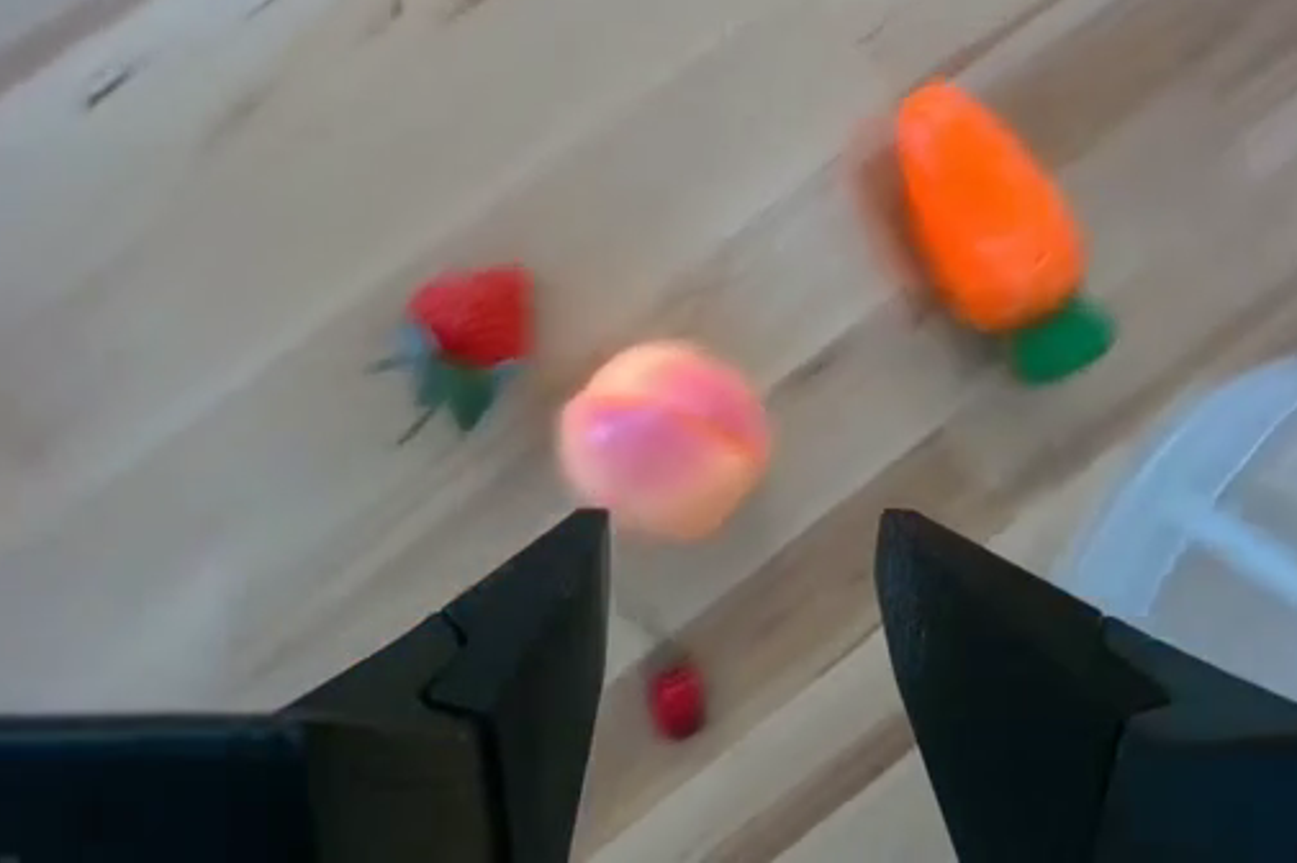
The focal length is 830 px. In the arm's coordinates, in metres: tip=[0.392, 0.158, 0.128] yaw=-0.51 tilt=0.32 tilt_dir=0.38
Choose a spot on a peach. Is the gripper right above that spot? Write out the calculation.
Peach: at (666, 440)
Going straight down, the gripper lands at: (647, 449)
Offset right in the image: about 0.004 m
Offset up in the image: about 0.002 m
Image right, in the arm's axes = (cos(yaw), sin(yaw)) = (cos(-0.51), sin(-0.51)) = (0.873, -0.488)
Image up, in the arm's axes = (-sin(yaw), cos(yaw)) = (0.488, 0.873)
Move = offset right * image right + offset up * image up = 0.004 * (0.873, -0.488) + 0.002 * (0.488, 0.873) = (0.004, 0.000) m
Goal = tip + move = (0.392, 0.158) + (0.004, 0.000) = (0.396, 0.158) m
Distance to move = sqrt(0.004^2 + 0.000^2) = 0.004 m
Lined up (within 0.02 m)? 0.004 < 0.02, so yes
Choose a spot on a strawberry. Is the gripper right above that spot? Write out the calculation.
Strawberry: at (468, 322)
Going straight down, the gripper lands at: (647, 449)
Offset right in the image: about -0.041 m
Offset up in the image: about 0.031 m
Image right, in the arm's axes = (cos(yaw), sin(yaw)) = (cos(-0.51), sin(-0.51)) = (0.873, -0.488)
Image up, in the arm's axes = (-sin(yaw), cos(yaw)) = (0.488, 0.873)
Move = offset right * image right + offset up * image up = -0.041 * (0.873, -0.488) + 0.031 * (0.488, 0.873) = (-0.021, 0.047) m
Goal = tip + move = (0.392, 0.158) + (-0.021, 0.047) = (0.371, 0.205) m
Distance to move = sqrt((-0.021)^2 + 0.047^2) = 0.051 m
Lined up (within 0.02 m)? 0.051 >= 0.02, so no
